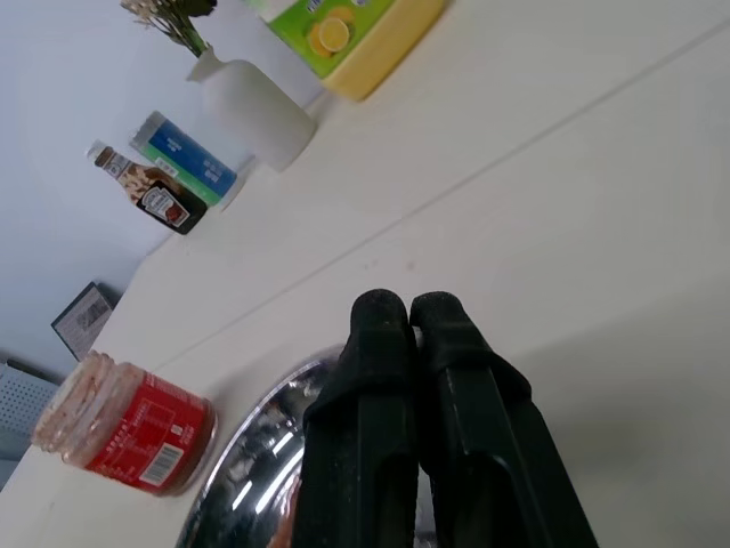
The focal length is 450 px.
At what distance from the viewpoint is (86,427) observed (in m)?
0.243

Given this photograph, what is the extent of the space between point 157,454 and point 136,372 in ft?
0.166

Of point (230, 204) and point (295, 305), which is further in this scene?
point (230, 204)

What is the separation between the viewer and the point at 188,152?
2.078 feet

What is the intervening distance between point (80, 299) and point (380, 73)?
104.7 cm

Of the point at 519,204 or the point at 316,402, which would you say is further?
the point at 519,204

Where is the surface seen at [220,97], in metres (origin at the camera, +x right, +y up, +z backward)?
(-0.154, 0.196, -0.495)

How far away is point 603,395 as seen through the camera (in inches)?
4.81

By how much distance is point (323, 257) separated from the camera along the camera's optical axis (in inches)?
12.48

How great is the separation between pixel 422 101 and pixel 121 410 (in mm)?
300

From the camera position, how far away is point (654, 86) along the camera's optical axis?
180mm

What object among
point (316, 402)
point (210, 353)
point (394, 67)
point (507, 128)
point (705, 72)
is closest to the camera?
point (316, 402)

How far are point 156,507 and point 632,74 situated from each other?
353mm

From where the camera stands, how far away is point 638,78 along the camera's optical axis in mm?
190

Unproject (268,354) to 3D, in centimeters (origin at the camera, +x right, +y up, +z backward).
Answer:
(-5.9, -5.2, -29.2)

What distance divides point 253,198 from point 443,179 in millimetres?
366

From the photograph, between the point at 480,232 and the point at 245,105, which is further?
the point at 245,105

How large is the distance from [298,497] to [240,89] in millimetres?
506

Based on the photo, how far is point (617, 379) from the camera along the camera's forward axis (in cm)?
12.2

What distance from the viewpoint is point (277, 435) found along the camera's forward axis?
209 millimetres

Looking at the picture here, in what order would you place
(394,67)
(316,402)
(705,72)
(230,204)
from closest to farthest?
(316,402), (705,72), (394,67), (230,204)

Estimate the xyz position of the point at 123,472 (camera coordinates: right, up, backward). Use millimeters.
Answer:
(-136, -114, -256)

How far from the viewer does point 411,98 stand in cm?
37.1
